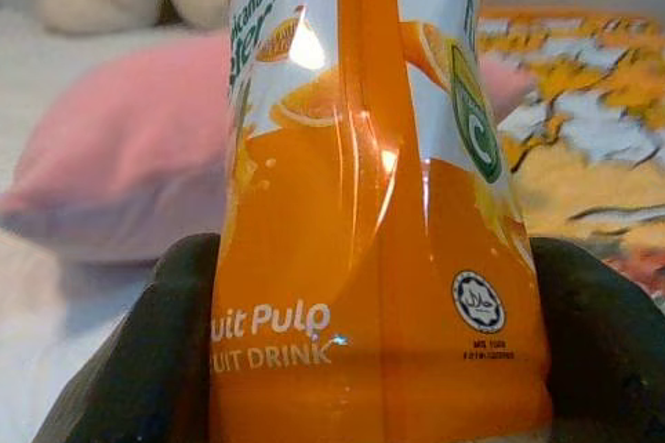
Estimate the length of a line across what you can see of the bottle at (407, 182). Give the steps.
True size ~ 4.0 cm
Opposite edges: (229, 182), (508, 182)
Apparent size = 508 - 229 = 279 px
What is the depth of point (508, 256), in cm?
7.3
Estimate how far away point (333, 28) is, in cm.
8.1
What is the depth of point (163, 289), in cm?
7.5
